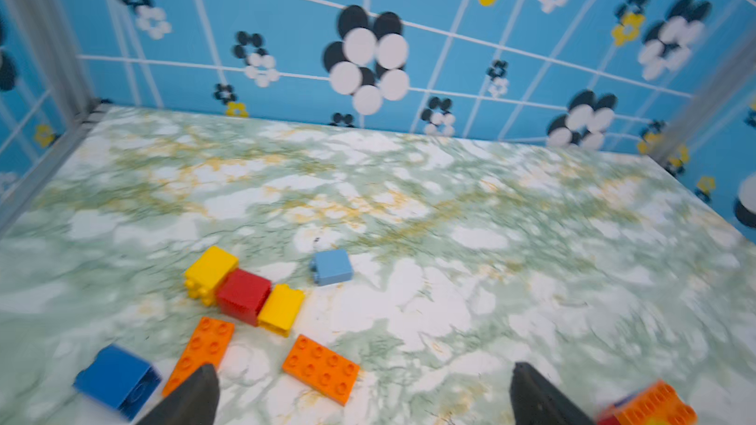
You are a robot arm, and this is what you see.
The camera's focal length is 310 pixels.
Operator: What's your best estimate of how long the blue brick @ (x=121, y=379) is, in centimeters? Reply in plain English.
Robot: In real life, the blue brick @ (x=121, y=379) is about 4.9 centimeters long.
